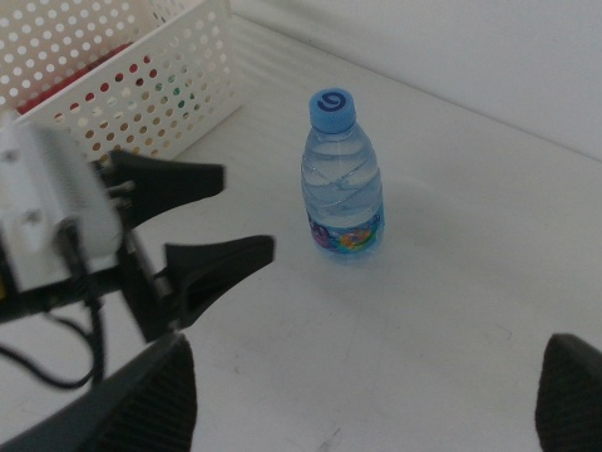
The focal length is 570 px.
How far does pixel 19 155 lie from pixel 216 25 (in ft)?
1.052

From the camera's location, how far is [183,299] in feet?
1.011

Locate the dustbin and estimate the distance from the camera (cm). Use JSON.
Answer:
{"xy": [124, 88], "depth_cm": 50.6}

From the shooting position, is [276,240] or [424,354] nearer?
[424,354]

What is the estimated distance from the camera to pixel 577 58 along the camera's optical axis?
1.581 ft

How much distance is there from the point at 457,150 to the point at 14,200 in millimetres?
417

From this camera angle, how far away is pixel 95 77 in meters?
0.475

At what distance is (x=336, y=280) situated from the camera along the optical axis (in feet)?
1.626

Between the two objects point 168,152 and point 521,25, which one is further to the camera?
point 168,152

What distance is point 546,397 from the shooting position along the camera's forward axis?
0.365 ft

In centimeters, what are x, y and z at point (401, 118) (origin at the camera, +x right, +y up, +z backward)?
(10.8, 11.5, -60.2)

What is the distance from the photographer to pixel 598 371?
0.309 feet

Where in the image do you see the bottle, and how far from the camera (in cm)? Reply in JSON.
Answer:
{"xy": [343, 182], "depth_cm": 41.6}

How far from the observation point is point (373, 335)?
0.460 metres

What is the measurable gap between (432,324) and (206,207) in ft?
0.802

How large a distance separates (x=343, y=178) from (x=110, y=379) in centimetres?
32.8

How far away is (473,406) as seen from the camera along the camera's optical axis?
1.367 feet

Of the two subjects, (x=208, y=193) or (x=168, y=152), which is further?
(x=168, y=152)

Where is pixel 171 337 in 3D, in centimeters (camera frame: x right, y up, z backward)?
(-2.6, -2.2, -11.5)
